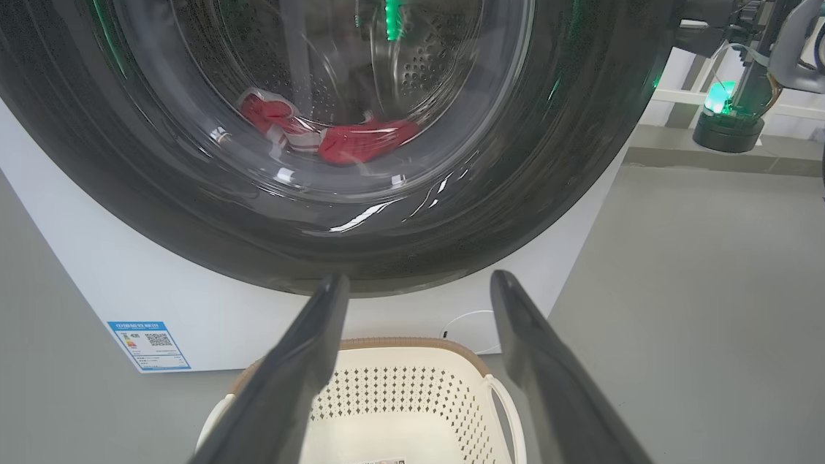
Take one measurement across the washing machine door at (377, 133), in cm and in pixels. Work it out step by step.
True size: about 45.1 cm
Endpoints: (28, 133), (630, 133)
Size in pixels = 630 - 28 = 602 px
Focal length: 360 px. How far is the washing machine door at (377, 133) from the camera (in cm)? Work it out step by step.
Depth = focal length * true size / size in pixels = 360 * 45.1 / 602 = 27.0 cm
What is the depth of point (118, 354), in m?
0.543
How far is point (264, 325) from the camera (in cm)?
46.0
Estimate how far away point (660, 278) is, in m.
0.748
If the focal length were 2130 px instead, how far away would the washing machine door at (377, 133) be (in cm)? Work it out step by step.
Depth = focal length * true size / size in pixels = 2130 * 45.1 / 602 = 159.6 cm
